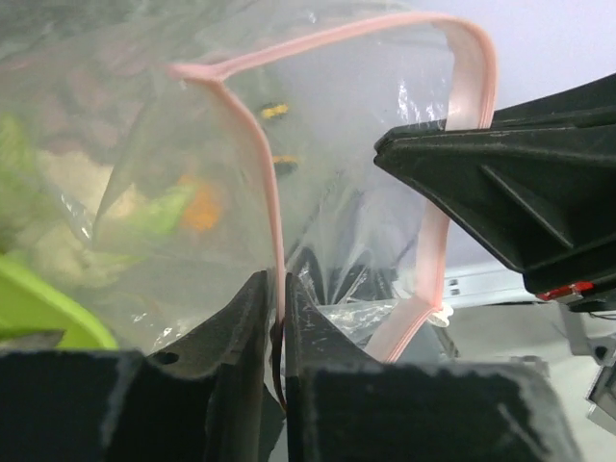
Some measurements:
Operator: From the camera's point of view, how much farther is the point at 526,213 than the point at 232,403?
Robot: about 0.097 m
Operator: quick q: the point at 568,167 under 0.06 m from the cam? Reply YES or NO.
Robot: NO
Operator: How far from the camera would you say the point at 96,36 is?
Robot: about 0.409 m
